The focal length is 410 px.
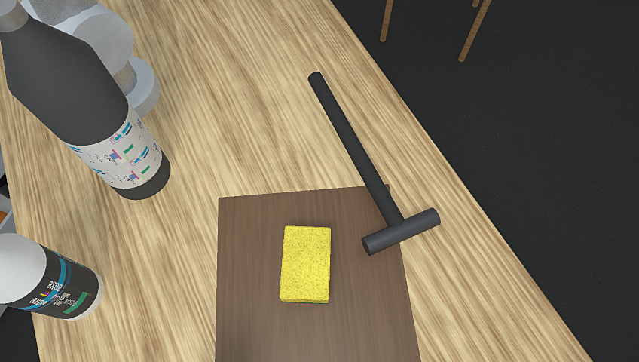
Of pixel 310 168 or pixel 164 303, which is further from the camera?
pixel 310 168

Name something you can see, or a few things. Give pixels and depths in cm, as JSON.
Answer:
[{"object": "hammer", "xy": [371, 179], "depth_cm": 59.0}, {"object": "bottle", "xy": [80, 102], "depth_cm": 41.2}, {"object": "sponge", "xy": [305, 265], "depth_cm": 52.8}]

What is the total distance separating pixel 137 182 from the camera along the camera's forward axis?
1.841 feet

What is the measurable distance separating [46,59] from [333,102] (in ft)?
1.27

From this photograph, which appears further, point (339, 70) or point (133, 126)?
point (339, 70)

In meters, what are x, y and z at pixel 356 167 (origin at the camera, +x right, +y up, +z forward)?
(0.056, 0.020, 0.610)

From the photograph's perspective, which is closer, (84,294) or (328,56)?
(84,294)

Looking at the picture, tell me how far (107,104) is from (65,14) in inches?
6.15

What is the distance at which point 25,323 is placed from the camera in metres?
1.39

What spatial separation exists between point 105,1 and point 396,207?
679 millimetres

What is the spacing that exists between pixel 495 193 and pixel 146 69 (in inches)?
54.25

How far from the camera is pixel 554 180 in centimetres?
163.7

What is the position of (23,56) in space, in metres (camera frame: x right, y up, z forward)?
(-0.266, 0.112, 0.368)

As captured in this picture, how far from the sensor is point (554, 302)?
1.43 metres

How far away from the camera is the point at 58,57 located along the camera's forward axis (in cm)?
38.3

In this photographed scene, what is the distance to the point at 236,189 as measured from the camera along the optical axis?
0.61 m

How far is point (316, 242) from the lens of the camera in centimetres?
54.1

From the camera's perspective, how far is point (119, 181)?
54.7 centimetres
